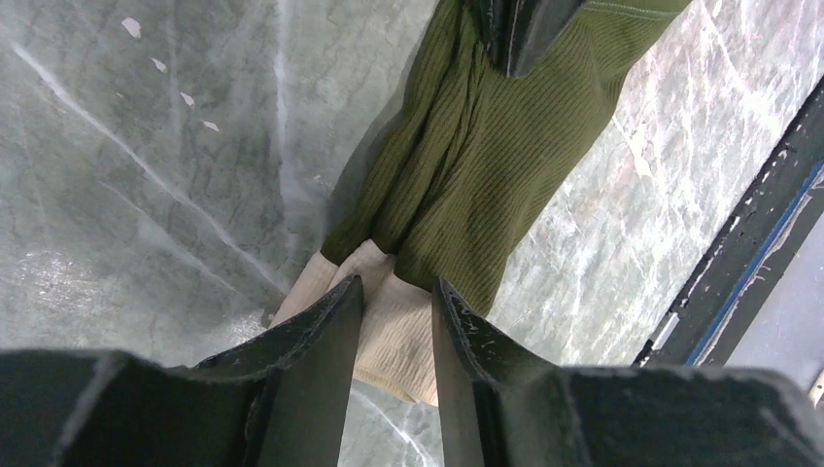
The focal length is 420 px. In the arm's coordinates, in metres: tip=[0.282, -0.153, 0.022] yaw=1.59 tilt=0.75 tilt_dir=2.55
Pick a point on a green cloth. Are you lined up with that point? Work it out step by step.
Green cloth: at (490, 138)
Spot straight below the gripper: (393, 285)
Error right in the image ≈ 0.041 m
Error up in the image ≈ 0.050 m
Image right, in the arm's axes = (cos(yaw), sin(yaw)) = (cos(1.59), sin(1.59)) = (-0.019, 1.000)
Image up, in the arm's axes = (-sin(yaw), cos(yaw)) = (-1.000, -0.019)
Move = error right × image right + error up × image up = 0.041 × (-0.019, 1.000) + 0.050 × (-1.000, -0.019) = (-0.051, 0.040) m
New position = tip + move = (0.282, -0.153) + (-0.051, 0.040) = (0.231, -0.113) m
Length of the move = √((-0.051)² + 0.040²) = 0.065 m
Lined up (within 0.02 m)? 0.065 ≥ 0.02, so no
